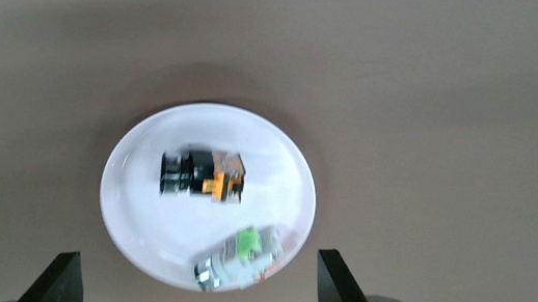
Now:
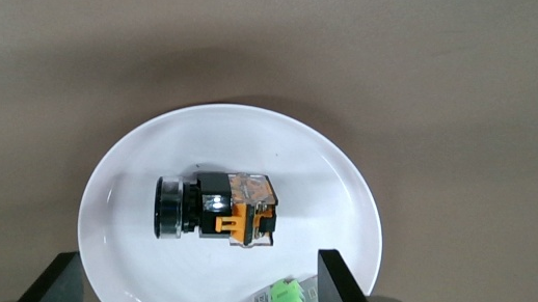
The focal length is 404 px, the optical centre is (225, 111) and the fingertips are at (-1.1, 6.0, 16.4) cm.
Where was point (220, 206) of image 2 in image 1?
[206, 175]
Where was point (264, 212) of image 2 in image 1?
[236, 180]
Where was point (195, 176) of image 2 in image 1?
[188, 153]
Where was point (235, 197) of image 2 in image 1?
[216, 169]
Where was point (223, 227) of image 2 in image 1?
[207, 189]
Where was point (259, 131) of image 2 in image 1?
[235, 123]
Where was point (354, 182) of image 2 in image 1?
[299, 162]
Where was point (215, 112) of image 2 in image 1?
[205, 108]
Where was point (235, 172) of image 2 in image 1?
[216, 151]
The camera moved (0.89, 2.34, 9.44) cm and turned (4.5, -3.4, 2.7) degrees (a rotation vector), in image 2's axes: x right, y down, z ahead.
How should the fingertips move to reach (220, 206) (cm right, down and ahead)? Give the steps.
Match in image 1: (206, 175)
Lens distortion: small, but the point shifts too little to triangulate reliably
Depth by eye ≈ 21.6 cm
Right of the camera = (x − centre x) × depth ÷ focal length = (220 − 225) × 21.6 ÷ 404 = -0.3 cm
Down from the camera = (y − centre y) × depth ÷ focal length = (206 − 111) × 21.6 ÷ 404 = 5.1 cm
From the fingertips = (right, down, depth) − fingertips = (-0.3, 5.1, 21.6) − (-1.1, 6.0, 16.4) = (0.8, -0.9, 5.2) cm
Between the fingers? no
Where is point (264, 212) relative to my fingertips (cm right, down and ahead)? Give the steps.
Match in image 1: (236, 180)
Lens distortion: small
With the camera's turn undone = (236, 180) rotated by (-4.5, 3.4, -2.7) degrees = (265, 212)
Disparity in x = 265 − 264 = 1 px, too small to triangulate
Depth by eye ≈ 21.9 cm
Right of the camera = (x − centre x) × depth ÷ focal length = (264 − 225) × 21.9 ÷ 404 = 2.1 cm
Down from the camera = (y − centre y) × depth ÷ focal length = (212 − 111) × 21.9 ÷ 404 = 5.5 cm
From the fingertips = (right, down, depth) − fingertips = (2.1, 5.5, 21.9) − (-1.1, 6.0, 16.4) = (3.2, -0.5, 5.5) cm
Between the fingers? no
